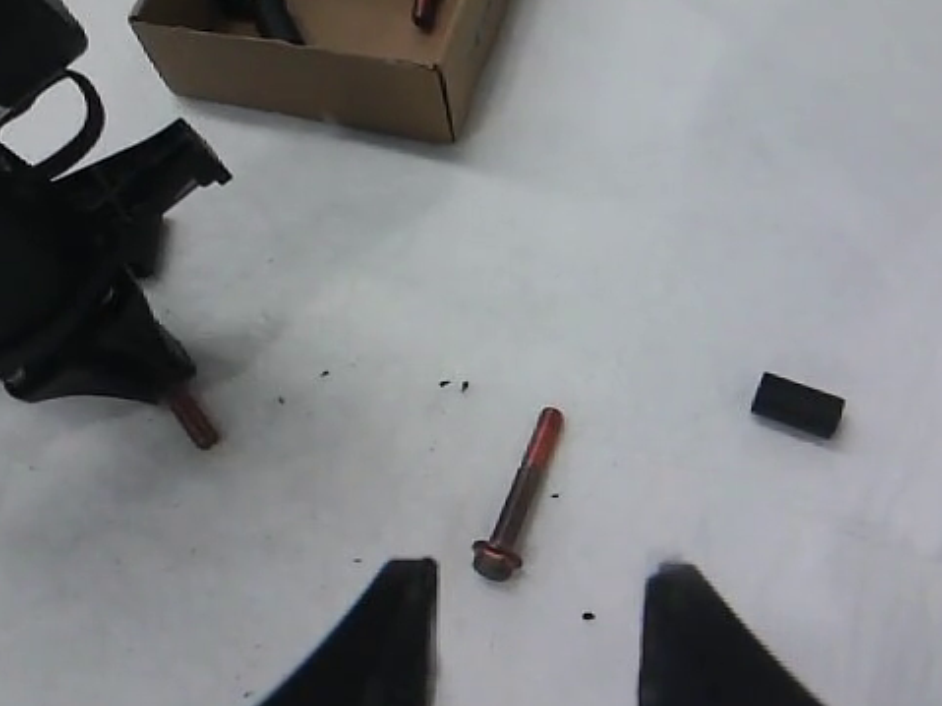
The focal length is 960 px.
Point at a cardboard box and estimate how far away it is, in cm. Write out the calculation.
Pixel: (368, 73)
Endpoints: (142, 44), (492, 44)
Size in the image = 492 − 142 = 350 px
True size ≈ 16.3 cm
Depth = focal length × true size / size in the image = 960 × 16.3 / 350 = 44.7 cm
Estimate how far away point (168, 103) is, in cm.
48.4
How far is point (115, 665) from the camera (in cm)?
37.1
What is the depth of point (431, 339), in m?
0.424
